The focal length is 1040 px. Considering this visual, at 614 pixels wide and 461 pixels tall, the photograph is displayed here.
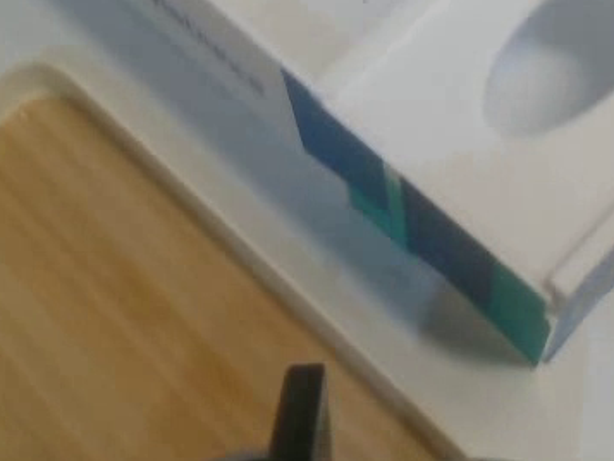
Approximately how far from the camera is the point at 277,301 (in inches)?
15.59

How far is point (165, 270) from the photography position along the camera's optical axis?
1.327 ft

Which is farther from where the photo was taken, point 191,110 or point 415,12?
point 191,110

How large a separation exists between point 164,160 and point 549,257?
0.544 ft

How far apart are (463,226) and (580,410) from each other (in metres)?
0.094

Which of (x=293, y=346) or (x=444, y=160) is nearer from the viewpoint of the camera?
(x=444, y=160)

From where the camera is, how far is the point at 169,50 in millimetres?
440

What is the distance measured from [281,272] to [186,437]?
6.9cm

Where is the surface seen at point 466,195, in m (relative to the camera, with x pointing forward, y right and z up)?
(0.330, 0.051, 0.011)

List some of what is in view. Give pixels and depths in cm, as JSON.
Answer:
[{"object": "white box", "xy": [587, 55], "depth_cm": 41.0}, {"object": "wooden tray", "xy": [105, 313], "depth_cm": 40.1}]

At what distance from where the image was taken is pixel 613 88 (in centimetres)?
35.1

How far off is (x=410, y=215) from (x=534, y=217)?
50mm

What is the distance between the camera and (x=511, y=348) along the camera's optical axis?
38.2 centimetres

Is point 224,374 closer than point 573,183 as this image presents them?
No

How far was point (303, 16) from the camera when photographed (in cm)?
43.9

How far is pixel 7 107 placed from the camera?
1.421 ft

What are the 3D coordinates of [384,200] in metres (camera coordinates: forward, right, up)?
(0.370, 0.028, 0.011)

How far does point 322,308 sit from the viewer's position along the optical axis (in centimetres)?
38.8
